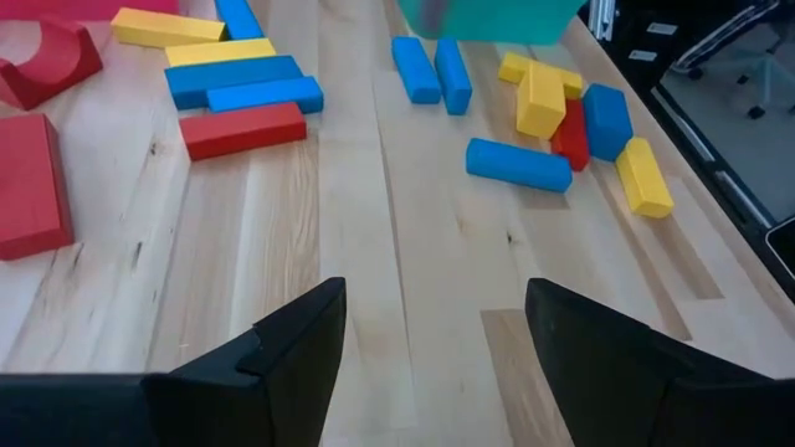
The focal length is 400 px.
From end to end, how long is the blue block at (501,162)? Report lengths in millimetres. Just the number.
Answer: 78
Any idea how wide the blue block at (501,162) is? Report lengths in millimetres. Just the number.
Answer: 26
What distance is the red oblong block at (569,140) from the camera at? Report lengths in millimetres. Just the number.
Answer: 312
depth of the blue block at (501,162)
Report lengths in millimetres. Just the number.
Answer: 284
